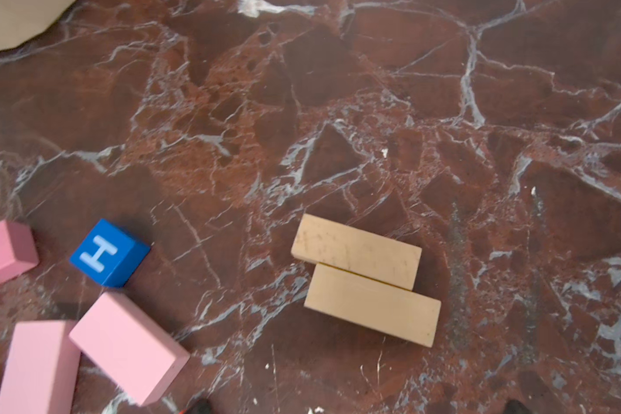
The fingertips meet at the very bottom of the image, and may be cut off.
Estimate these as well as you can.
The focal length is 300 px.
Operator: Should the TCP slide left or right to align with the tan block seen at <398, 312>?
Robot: right
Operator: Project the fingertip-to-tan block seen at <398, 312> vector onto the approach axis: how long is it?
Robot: about 2.9 inches
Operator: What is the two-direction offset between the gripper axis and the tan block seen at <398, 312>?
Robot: right by 1.0 inches, down by 0.8 inches
